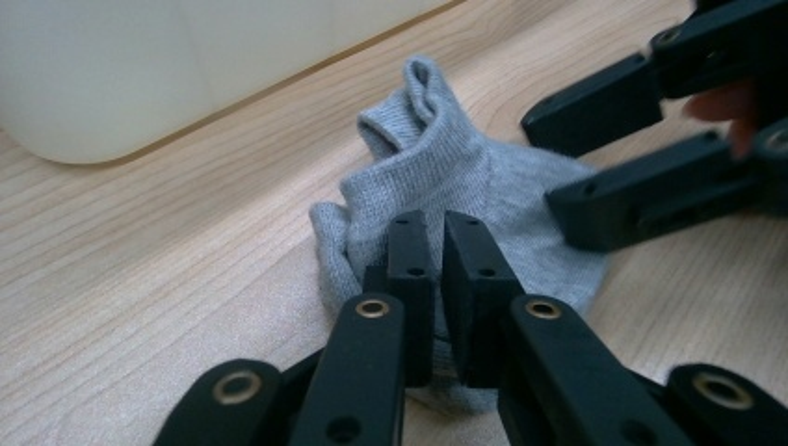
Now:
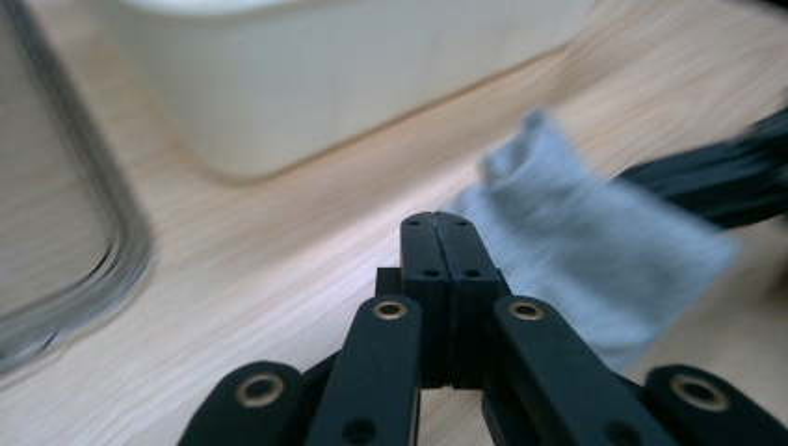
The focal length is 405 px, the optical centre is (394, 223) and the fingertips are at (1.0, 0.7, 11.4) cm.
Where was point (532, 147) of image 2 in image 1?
[429, 106]
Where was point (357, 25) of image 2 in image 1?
out of view
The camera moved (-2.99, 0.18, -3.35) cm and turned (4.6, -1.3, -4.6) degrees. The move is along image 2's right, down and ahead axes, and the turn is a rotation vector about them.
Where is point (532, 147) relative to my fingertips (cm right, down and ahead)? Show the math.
Match in image 1: (429, 106)
Lens distortion: small
Corrected for the turn = (429, 106) rotated by (-4.6, 1.3, 4.6) degrees = (445, 144)
Disparity in x = 445 − 532 = -87 px
Pixels from centre = 445 − 394 = 51 px
Depth = (focal length × move right − pixels from centre × move ahead) / disparity = (405 × (-2.99) − 51 × (-3.35)) / (-87) = (-1210.95 − (-170.85)) / (-87) = -1040.1 / (-87) = 12.0 cm
Right of the camera = (x − centre x) × depth / focal length = (532 − 394) × 12.0 / 405 = 4.1 cm
Down from the camera = (y − centre y) × depth / focal length = (147 − 223) × 12.0 / 405 = -2.3 cm
Offset = (right, down, depth) − fingertips = (4.1, -2.3, 12.0) − (1.0, 0.7, 11.4) = (3.1, -3.0, 0.6) cm
Between the fingers? no
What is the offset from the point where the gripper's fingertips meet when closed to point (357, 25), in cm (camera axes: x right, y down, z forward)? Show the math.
Match in image 1: out of view, so can't triangulate
Estimated depth ≈ 15.1 cm
Right of the camera = (x − centre x) × depth / focal length = (357 − 394) × 15.1 / 405 = -1.4 cm
Down from the camera = (y − centre y) × depth / focal length = (25 − 223) × 15.1 / 405 = -7.4 cm
Offset = (right, down, depth) − fingertips = (-1.4, -7.4, 15.1) − (1.0, 0.7, 11.4) = (-2.4, -8.1, 3.7) cm
Between the fingers? no
